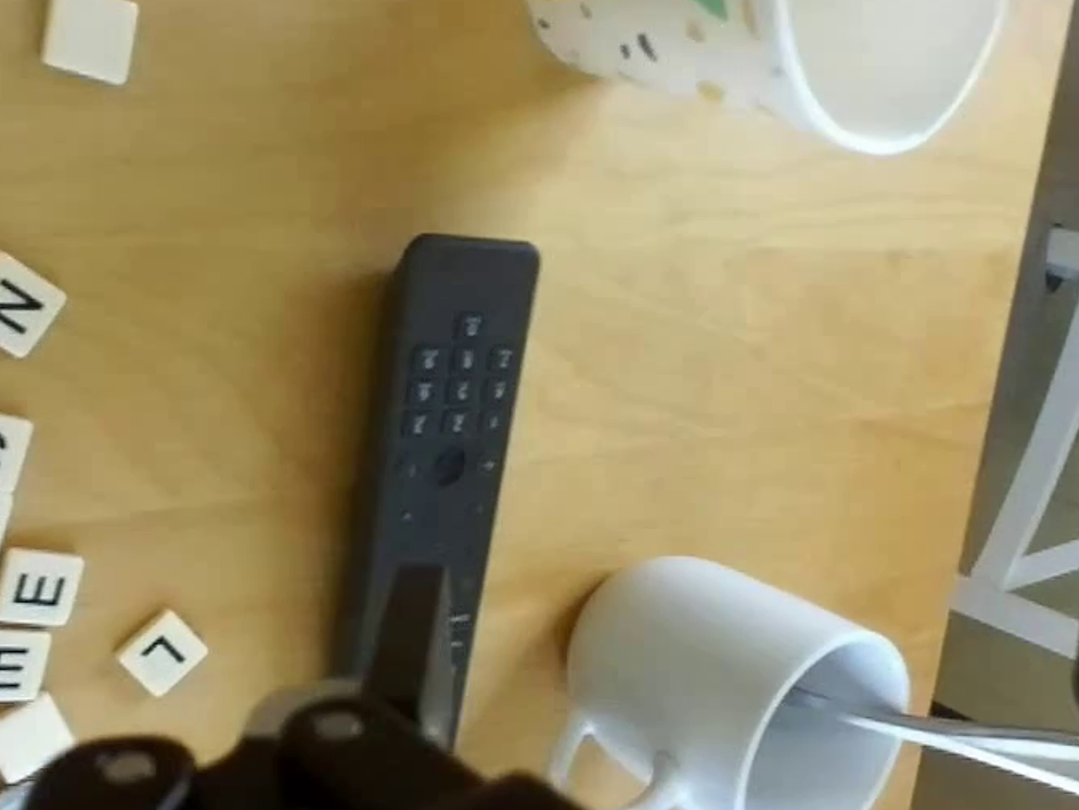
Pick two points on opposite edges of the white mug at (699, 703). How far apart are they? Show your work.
Real size ~ 11.5 cm
Opposite edges: (569, 679), (899, 740)
Size in pixels = sqrt((899 - 569)**2 + (740 - 679)**2) = 336 px
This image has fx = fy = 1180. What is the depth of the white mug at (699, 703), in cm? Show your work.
Depth = focal length * real size / size in pixels = 1180 * 11.5 / 336 = 40.4 cm
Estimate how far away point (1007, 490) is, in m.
1.124
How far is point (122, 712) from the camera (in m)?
0.333
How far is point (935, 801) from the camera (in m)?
1.235
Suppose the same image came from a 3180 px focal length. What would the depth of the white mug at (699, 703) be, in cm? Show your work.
Depth = focal length * real size / size in pixels = 3180 * 11.5 / 336 = 108.8 cm
